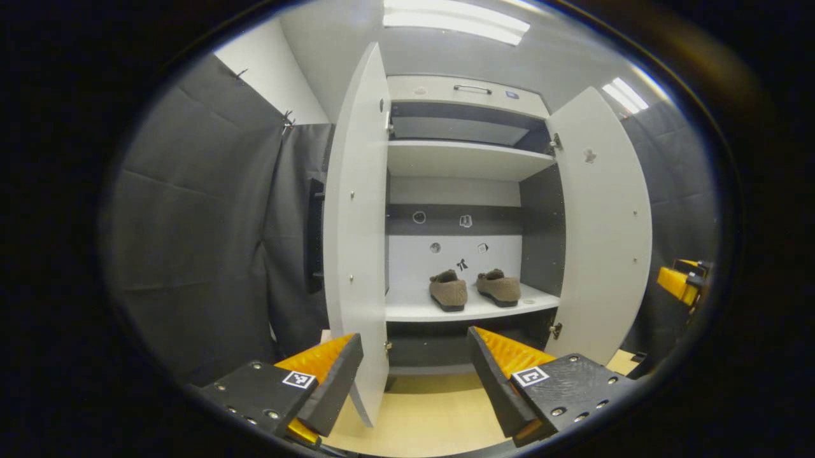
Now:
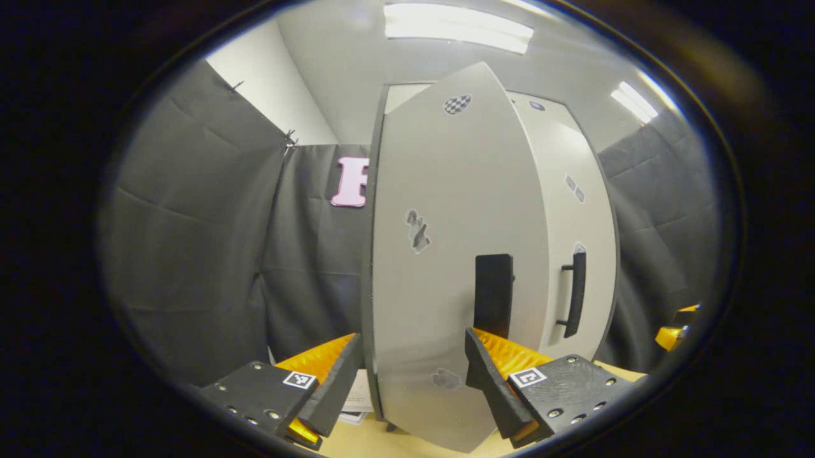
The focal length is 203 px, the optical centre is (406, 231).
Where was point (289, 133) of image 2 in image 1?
[286, 114]
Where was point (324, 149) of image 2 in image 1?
[320, 127]
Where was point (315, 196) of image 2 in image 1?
[312, 169]
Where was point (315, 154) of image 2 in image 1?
[312, 132]
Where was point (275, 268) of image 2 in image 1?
[275, 236]
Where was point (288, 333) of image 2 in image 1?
[288, 299]
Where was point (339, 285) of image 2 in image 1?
hidden
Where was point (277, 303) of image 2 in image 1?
[278, 270]
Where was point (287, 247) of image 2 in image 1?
[287, 216]
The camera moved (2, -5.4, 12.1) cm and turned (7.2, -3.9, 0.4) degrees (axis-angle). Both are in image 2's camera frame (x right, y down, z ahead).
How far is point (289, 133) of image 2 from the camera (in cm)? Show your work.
In image 1: (286, 114)
Lens distortion: too large to triangulate
Depth by eye: about 110.5 cm
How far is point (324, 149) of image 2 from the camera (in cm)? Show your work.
In image 1: (320, 127)
Lens distortion: too large to triangulate
Depth by eye: about 117.4 cm
